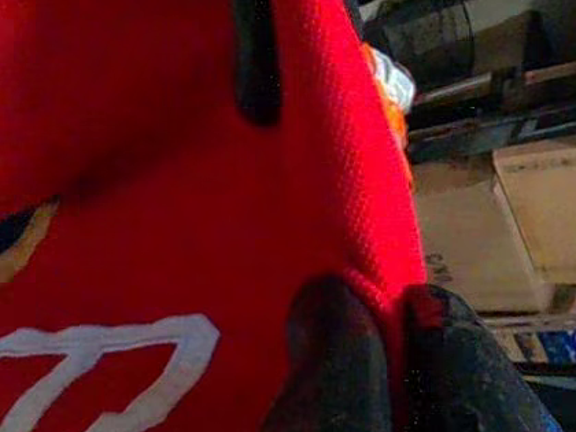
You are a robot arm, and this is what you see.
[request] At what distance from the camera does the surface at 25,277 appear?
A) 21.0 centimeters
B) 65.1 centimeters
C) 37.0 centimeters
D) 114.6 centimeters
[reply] A)
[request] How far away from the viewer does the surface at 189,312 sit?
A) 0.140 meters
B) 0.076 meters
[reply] A)
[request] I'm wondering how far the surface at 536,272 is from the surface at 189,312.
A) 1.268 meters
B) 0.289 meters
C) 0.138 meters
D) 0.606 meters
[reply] A)
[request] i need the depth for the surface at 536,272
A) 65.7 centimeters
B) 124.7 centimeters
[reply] B)
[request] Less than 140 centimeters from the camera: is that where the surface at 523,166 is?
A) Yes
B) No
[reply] A)
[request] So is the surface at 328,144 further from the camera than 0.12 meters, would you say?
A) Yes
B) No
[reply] B)
